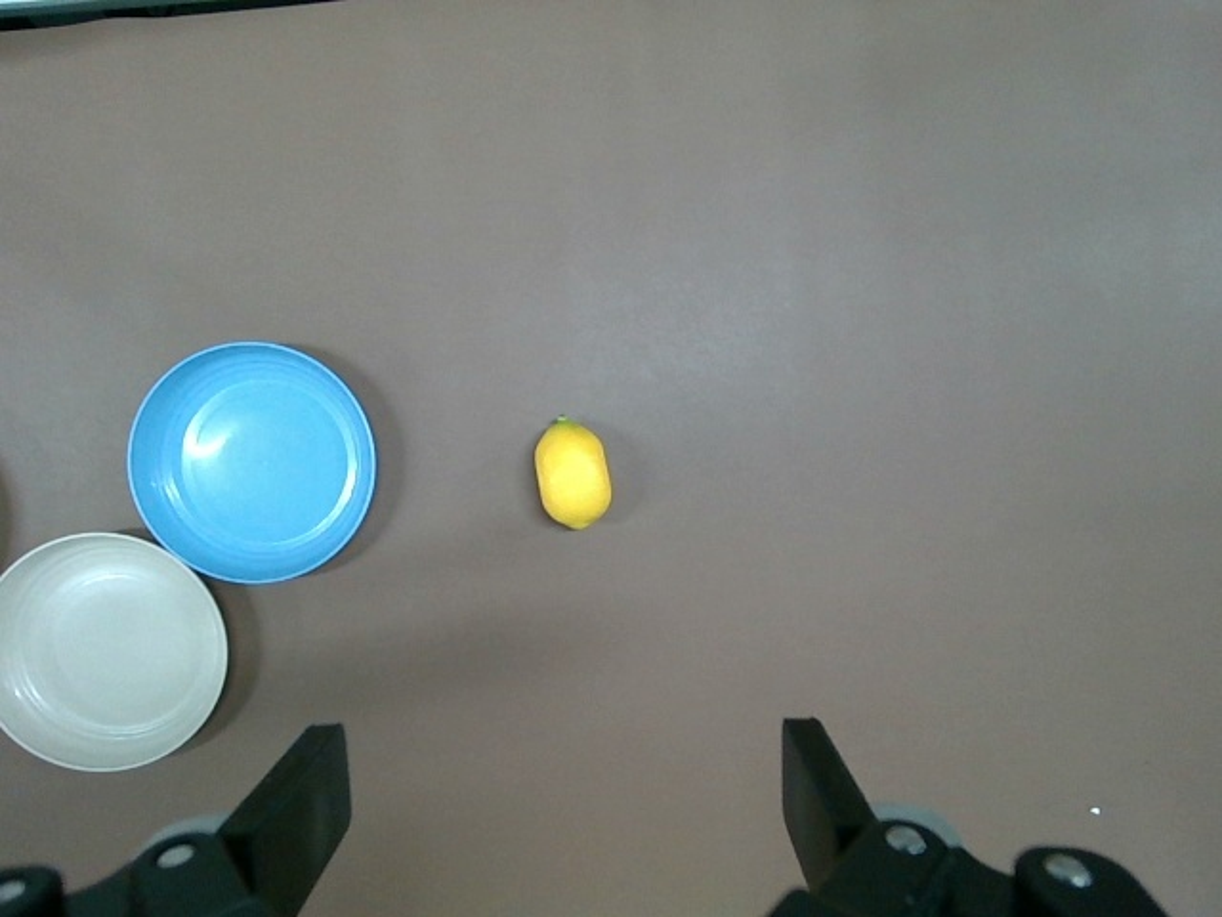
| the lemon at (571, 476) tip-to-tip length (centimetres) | 9 |
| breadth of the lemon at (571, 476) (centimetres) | 6 |
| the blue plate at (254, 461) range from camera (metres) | 0.62 |
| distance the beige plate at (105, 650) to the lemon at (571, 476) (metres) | 0.42 |
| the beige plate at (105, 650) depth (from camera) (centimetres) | 61 |
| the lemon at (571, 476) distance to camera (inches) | 23 |
